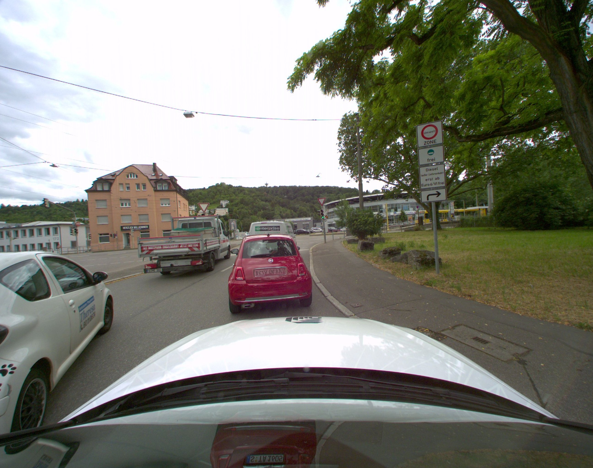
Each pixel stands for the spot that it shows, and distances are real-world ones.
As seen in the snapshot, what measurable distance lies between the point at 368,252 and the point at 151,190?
50.1 meters

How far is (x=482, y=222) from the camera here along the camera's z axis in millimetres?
28357

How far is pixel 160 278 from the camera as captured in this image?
7993 mm

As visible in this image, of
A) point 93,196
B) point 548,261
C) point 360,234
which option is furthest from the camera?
point 93,196

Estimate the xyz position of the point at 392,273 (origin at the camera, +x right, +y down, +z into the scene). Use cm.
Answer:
(276, 121, 665)

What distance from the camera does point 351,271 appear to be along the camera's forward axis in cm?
736

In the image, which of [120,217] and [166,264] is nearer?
[166,264]

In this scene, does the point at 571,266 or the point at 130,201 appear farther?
the point at 130,201

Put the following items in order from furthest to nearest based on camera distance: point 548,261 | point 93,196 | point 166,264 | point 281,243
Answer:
point 93,196, point 166,264, point 548,261, point 281,243

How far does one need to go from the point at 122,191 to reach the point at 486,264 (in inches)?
2231

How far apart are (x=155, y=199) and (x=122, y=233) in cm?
921

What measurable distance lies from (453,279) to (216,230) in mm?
9236

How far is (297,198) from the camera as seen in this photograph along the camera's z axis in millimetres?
36648

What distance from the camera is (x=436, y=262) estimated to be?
21.2 ft

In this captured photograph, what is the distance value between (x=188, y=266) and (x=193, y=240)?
1997 millimetres

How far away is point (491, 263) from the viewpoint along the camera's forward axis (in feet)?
20.6

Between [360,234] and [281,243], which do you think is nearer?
[281,243]

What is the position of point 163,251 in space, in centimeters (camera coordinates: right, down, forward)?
(-462, 61, 747)

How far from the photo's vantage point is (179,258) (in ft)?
26.0

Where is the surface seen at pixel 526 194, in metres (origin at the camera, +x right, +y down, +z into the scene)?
(18.61, -3.14, 18.28)

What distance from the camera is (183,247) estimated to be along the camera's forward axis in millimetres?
7577

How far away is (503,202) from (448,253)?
19.6 meters

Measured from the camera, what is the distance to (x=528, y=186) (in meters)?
19.1
